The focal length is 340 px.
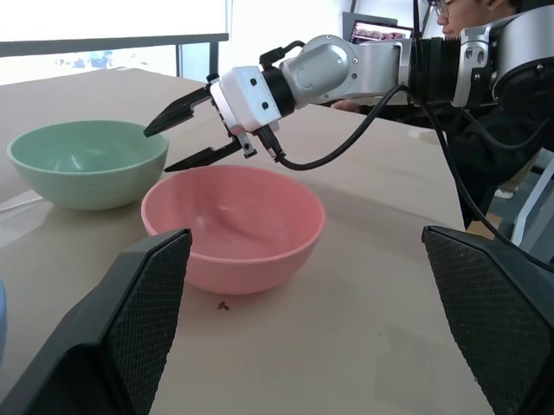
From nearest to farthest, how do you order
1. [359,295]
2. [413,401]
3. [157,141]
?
[413,401]
[359,295]
[157,141]

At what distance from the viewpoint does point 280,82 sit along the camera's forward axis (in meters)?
0.31

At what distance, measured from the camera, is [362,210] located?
387 millimetres

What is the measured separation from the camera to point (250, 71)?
0.29 metres

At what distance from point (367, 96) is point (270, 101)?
99 mm

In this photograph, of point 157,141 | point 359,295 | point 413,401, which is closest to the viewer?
point 413,401

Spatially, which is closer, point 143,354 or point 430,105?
point 143,354

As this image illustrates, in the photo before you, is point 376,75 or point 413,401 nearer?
point 413,401

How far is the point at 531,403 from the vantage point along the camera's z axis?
0.06 meters

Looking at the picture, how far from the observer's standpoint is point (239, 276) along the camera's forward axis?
0.22 metres

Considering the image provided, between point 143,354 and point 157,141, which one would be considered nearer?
point 143,354

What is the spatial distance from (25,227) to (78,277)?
0.09 m

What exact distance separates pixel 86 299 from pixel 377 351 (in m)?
0.21

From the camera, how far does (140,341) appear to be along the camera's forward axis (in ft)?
0.22

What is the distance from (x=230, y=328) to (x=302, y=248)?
0.07 metres

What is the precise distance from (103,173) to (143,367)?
25.8 centimetres

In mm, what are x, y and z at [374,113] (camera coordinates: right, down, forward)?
(89, -89, 314)

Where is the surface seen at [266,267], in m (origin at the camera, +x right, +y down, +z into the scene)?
(-0.007, 0.037, 0.224)

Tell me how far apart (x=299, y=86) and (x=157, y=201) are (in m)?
0.16

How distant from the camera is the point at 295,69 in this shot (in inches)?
12.02

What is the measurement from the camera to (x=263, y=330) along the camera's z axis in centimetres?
23.1

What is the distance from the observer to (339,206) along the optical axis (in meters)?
0.39

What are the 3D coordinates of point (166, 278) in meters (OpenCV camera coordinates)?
(-0.027, 0.017, 0.082)
